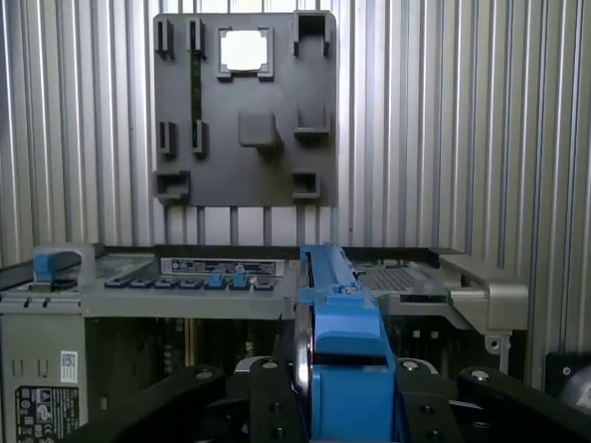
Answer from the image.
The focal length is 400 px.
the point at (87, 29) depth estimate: 0.446 meters
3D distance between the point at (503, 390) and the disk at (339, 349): 0.043 meters
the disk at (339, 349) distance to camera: 0.108 meters
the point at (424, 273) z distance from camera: 0.379 meters
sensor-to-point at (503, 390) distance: 0.099 meters
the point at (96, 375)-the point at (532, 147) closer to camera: The point at (96, 375)
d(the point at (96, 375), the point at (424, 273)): 0.304 meters
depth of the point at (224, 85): 0.440 meters
